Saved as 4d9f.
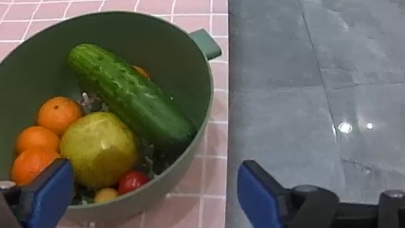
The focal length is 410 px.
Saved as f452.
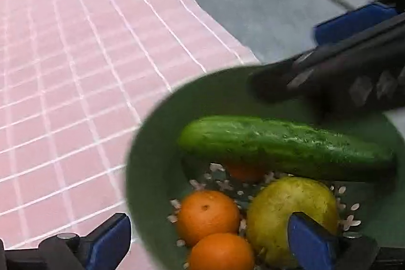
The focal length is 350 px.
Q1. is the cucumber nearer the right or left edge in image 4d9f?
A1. Left.

